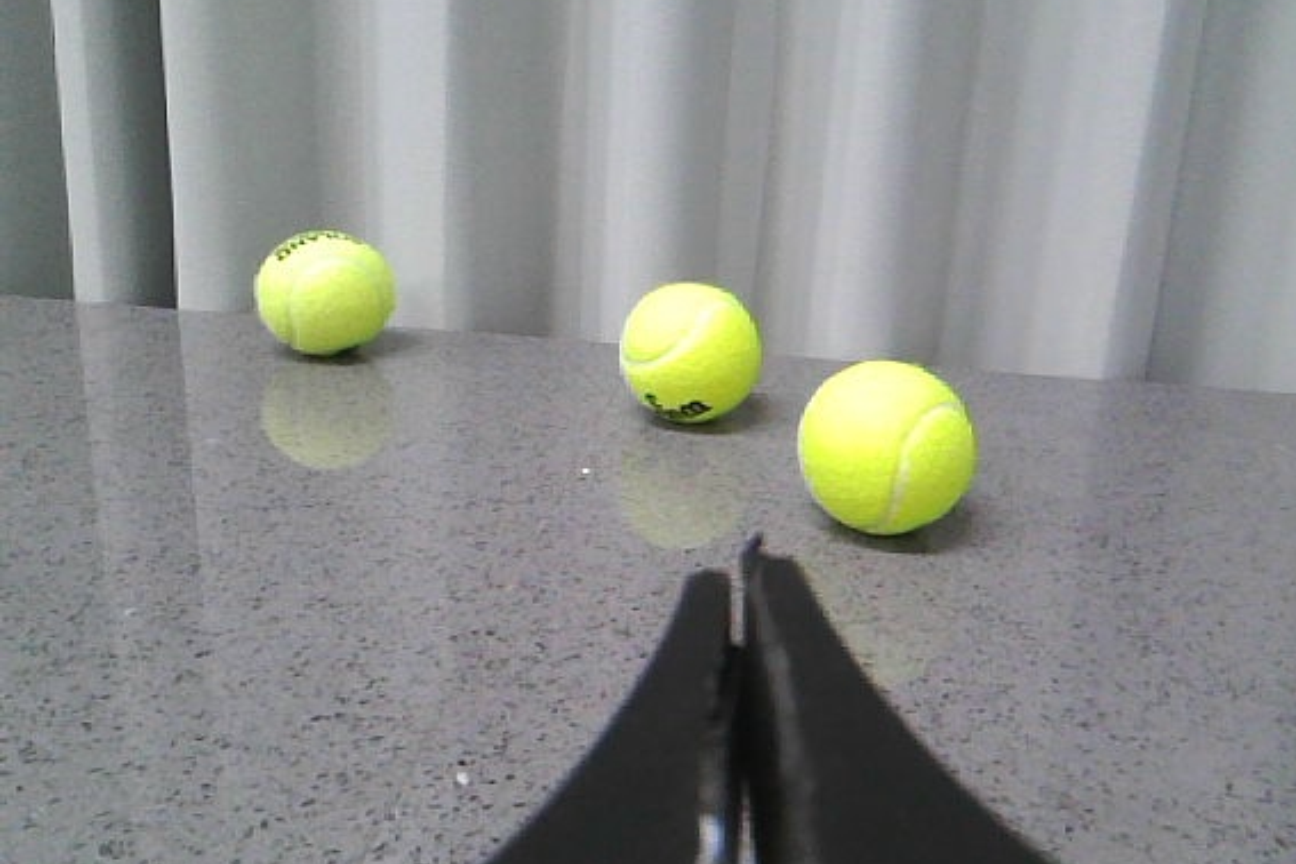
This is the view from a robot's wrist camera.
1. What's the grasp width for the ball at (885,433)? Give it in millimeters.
About 66 mm, judging by the image.
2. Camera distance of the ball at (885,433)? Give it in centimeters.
Around 40.4 cm.
